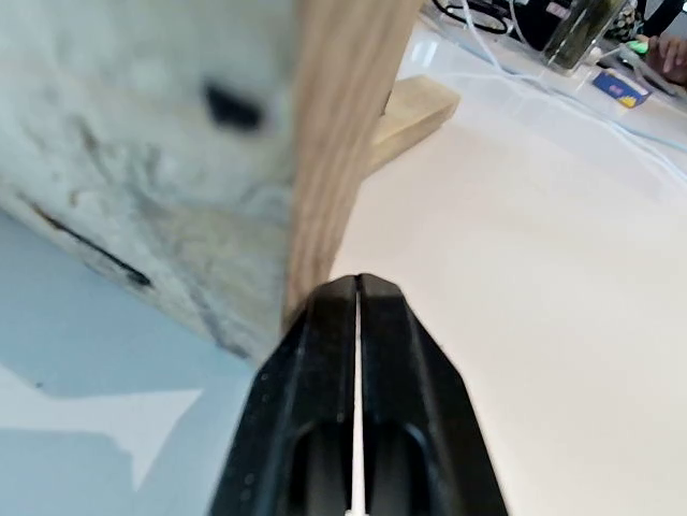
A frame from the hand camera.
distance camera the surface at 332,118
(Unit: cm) 5.3 cm.
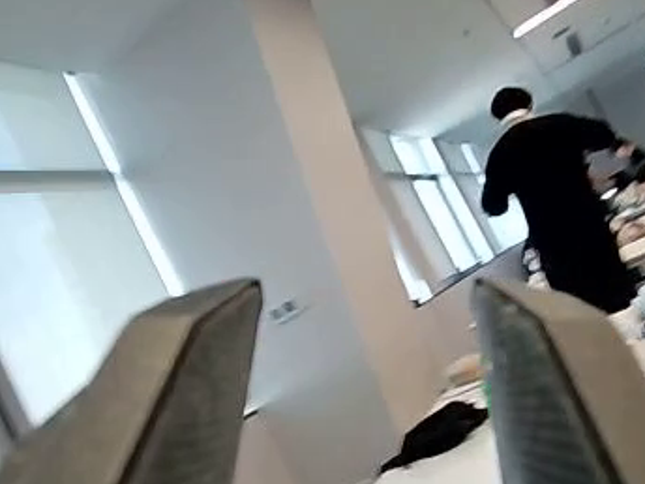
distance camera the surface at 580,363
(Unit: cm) 6.4 cm.
